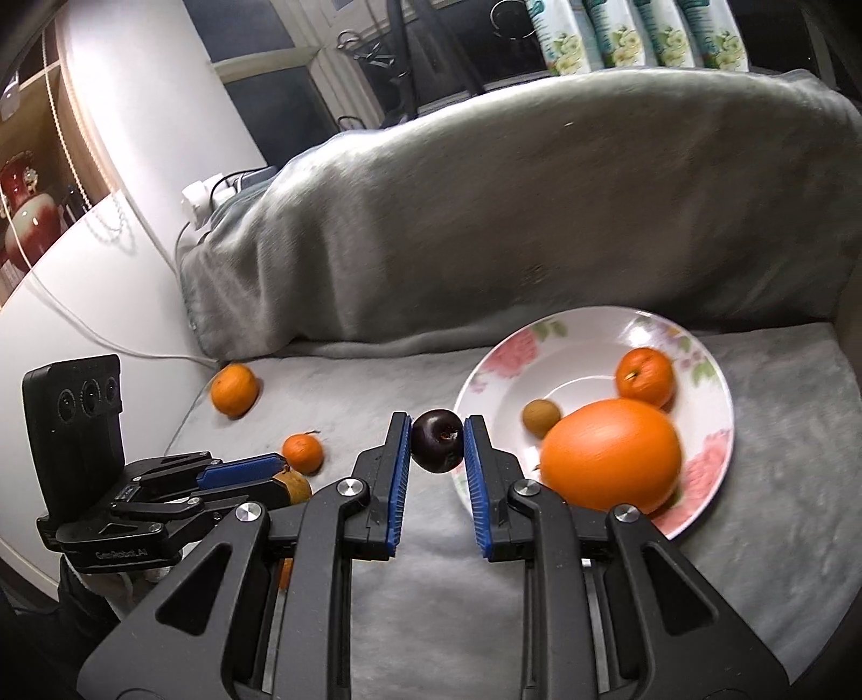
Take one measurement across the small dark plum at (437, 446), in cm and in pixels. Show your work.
True size ~ 2.5 cm
Endpoints: (437, 409), (437, 473)
Size in pixels = 473 - 409 = 64 px
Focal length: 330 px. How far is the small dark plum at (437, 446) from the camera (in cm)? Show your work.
Depth = focal length * true size / size in pixels = 330 * 2.5 / 64 = 12.9 cm
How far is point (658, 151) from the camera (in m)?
0.137
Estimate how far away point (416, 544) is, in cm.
18.4
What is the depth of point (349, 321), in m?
0.349
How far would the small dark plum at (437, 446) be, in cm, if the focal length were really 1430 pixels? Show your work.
Depth = focal length * true size / size in pixels = 1430 * 2.5 / 64 = 55.9 cm
